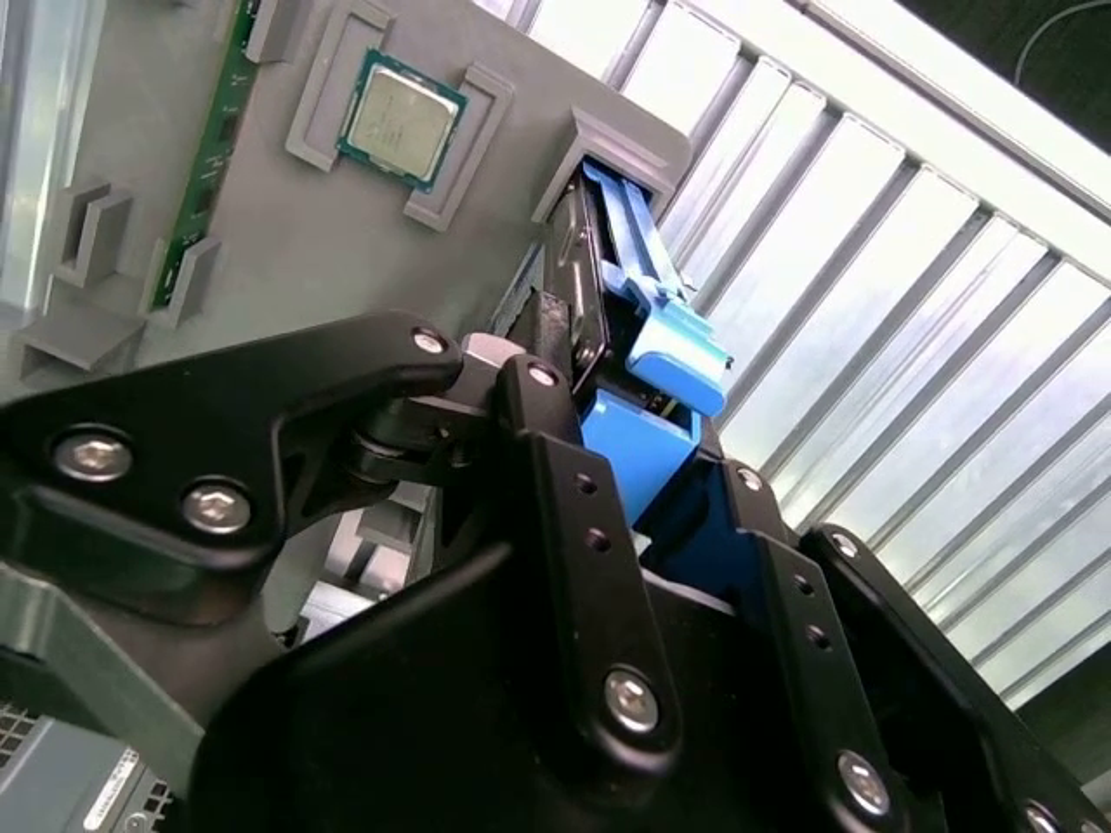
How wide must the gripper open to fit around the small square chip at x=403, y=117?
It's about 3.6 centimeters across.
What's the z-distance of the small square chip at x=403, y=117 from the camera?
Depth: 24.3 centimeters.
